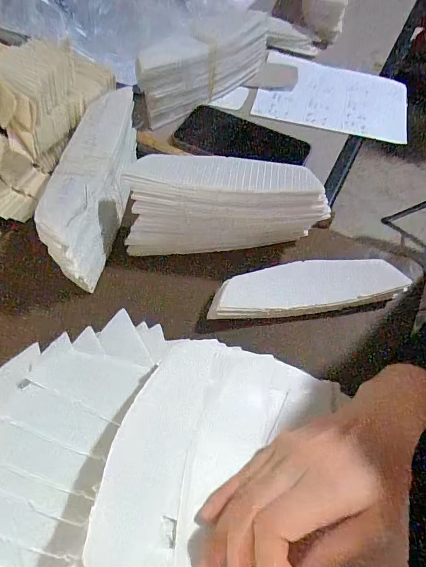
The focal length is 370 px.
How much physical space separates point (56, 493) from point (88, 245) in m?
0.208

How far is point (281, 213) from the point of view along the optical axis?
0.351 m

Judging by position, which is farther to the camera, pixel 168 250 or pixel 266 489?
pixel 168 250

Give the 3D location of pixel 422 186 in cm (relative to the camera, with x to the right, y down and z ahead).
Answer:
(85.6, -39.8, 151.8)

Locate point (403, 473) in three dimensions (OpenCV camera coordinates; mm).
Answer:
(127, 127, 248)

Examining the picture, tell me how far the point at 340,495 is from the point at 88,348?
0.222 m

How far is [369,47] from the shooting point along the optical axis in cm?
62.0

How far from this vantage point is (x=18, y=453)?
0.278m

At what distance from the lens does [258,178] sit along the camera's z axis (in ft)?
1.107

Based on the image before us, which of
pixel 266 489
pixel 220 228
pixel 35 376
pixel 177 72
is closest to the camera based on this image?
pixel 266 489

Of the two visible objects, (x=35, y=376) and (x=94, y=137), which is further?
(x=94, y=137)

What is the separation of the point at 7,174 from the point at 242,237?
24.8 centimetres

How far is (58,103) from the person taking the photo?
15.19 inches

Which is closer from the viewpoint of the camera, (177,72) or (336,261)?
(336,261)

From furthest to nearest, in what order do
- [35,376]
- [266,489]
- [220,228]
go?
[220,228] → [35,376] → [266,489]

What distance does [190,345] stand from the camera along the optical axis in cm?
31.7

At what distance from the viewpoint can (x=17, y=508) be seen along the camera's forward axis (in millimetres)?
263

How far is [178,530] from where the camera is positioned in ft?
0.766

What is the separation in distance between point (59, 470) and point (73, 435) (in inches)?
1.00

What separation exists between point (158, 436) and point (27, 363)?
135 millimetres

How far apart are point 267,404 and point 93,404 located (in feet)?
0.459

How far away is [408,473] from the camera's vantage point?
0.812 ft

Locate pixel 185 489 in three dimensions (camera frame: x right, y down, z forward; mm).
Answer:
(-19, 138, 250)
